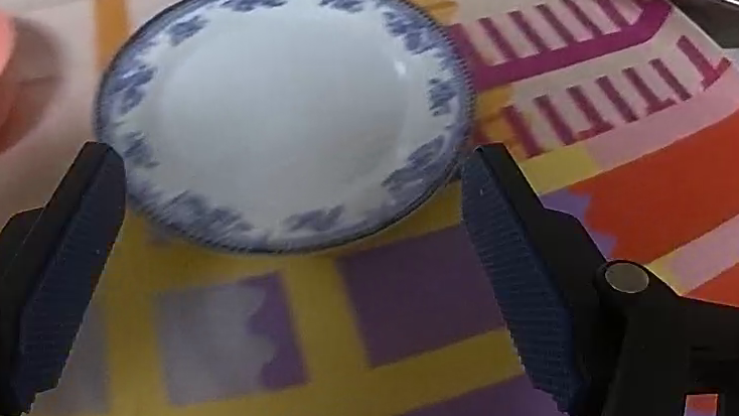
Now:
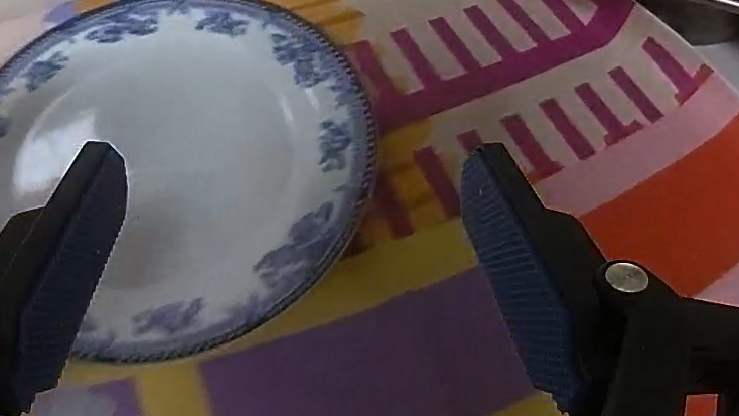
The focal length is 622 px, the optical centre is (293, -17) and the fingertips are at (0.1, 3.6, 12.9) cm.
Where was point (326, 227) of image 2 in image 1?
[439, 154]
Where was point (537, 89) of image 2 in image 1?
[593, 69]
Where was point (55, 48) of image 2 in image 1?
[195, 12]
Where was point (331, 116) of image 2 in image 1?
[437, 76]
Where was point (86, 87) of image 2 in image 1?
[223, 45]
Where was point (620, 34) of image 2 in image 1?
[659, 32]
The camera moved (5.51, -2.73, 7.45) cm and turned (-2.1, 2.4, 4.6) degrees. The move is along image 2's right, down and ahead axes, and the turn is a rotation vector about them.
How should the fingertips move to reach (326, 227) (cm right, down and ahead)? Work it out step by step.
Same point in image 1: (439, 154)
Lens distortion: small
Corrected for the turn = (439, 154) rotated by (2.1, -2.4, -4.6) degrees = (423, 117)
Disparity in y = 117 − 227 = -110 px
Pixels from centre = 117 − (-17) = 134 px
Depth = (focal length × move down − pixels from centre × move ahead) ÷ disparity = (622 × (-2.73) − 134 × 7.45) ÷ (-110) = (-1698.06 − 998.3) ÷ (-110) = -2696.36 ÷ (-110) = 24.5 cm
Right of the camera ≈ 1.4 cm
Down from the camera ≈ 10.1 cm
From the fingertips = (right, down, depth) − fingertips = (1.4, 10.1, 24.5) − (0.1, 3.6, 12.9) = (1.3, 6.5, 11.6) cm
Between the fingers? no
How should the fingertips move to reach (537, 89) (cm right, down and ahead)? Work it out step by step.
Same point in image 1: (593, 69)
Lens distortion: large, but it mostly cancels out here
Corrected for the turn = (593, 69) rotated by (2.1, -2.4, -4.6) degrees = (565, 22)
Disparity in y = 22 − 89 = -67 px
Pixels from centre = 22 − (-17) = 39 px
Depth = (focal length × move down − pixels from centre × move ahead) ÷ disparity = (622 × (-2.73) − 39 × 7.45) ÷ (-67) = (-1698.06 − 290.55) ÷ (-67) = -1988.61 ÷ (-67) = 29.7 cm
Right of the camera ≈ 12.4 cm
Down from the camera ≈ 5.4 cm
From the fingertips = (right, down, depth) − fingertips = (12.4, 5.4, 29.7) − (0.1, 3.6, 12.9) = (12.3, 1.8, 16.8) cm
Between the fingers? no
